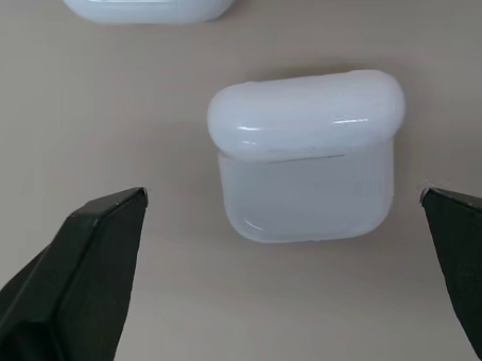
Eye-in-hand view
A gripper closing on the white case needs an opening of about 5.0 centimetres.
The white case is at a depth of 11.1 centimetres.
